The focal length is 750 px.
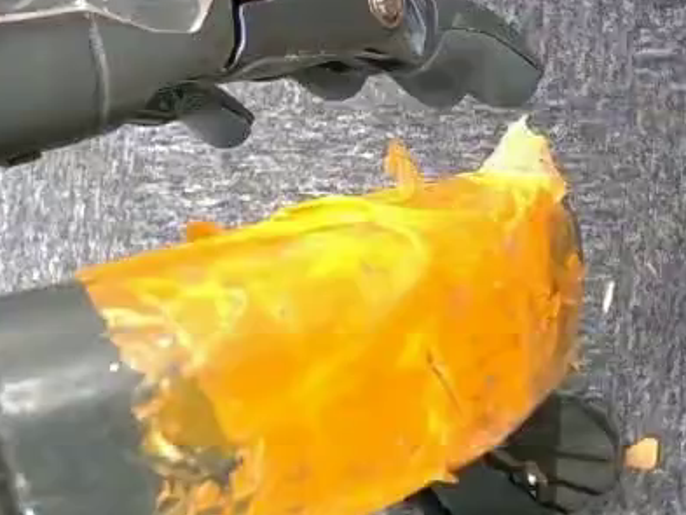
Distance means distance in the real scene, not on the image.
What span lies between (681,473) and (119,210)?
2.007ft

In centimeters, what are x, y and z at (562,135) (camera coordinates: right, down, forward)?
(19.2, -10.6, 65.3)

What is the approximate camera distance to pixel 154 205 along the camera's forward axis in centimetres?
80.6

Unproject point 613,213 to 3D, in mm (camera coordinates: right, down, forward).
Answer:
(231, -37, 636)

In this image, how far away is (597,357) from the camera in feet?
2.086

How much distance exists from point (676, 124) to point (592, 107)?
0.070 m

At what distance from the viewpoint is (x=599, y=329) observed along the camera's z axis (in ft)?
2.088

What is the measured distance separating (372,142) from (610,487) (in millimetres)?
377

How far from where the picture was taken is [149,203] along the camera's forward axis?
808 mm

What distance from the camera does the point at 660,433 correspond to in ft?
2.020

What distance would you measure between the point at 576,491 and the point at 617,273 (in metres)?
0.191

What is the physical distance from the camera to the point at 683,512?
1.992 feet

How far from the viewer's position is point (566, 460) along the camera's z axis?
25.03 inches

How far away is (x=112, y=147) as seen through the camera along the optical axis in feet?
2.738

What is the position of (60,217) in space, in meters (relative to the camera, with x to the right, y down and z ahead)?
(-0.320, -0.045, 0.850)

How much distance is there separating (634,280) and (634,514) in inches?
7.82

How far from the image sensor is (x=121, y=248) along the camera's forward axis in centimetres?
81.7
